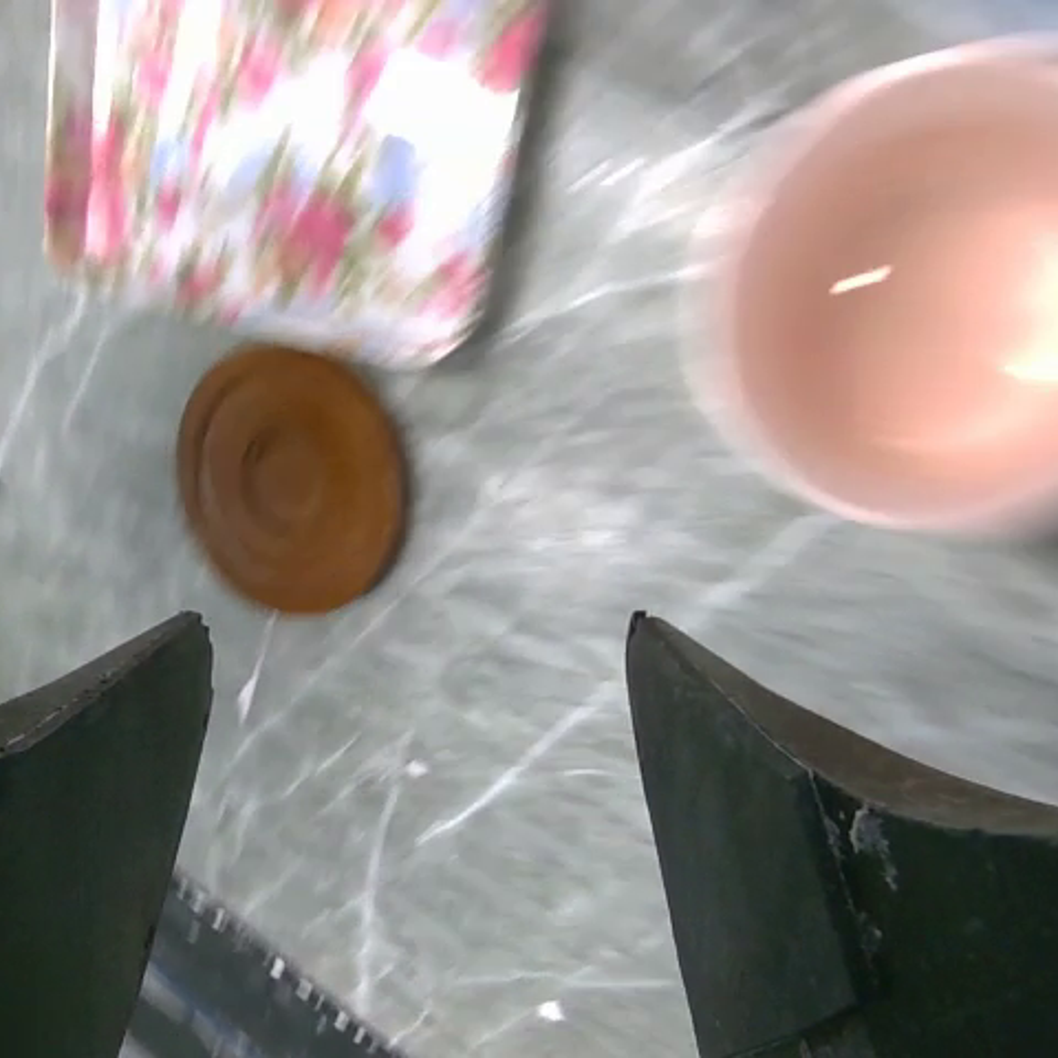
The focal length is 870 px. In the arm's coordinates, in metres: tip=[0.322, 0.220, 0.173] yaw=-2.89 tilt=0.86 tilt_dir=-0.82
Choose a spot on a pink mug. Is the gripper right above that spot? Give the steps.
Pink mug: pixel (920, 351)
Spot straight below the gripper: (667, 521)
Gap right in the picture: about 0.069 m
Gap up in the picture: about 0.051 m
Picture right, in the arm's axes = (cos(yaw), sin(yaw)) = (cos(-2.89), sin(-2.89)) = (-0.969, -0.249)
Picture up, in the arm's axes = (-sin(yaw), cos(yaw)) = (0.249, -0.969)
Move = gap right * picture right + gap up * picture up = 0.069 * (-0.969, -0.249) + 0.051 * (0.249, -0.969) = (-0.054, -0.067) m
New position = tip + move = (0.322, 0.220) + (-0.054, -0.067) = (0.268, 0.153) m
Length of the move = sqrt((-0.054)^2 + (-0.067)^2) = 0.086 m
Lined up (within 0.02 m)? 0.086 >= 0.02, so no
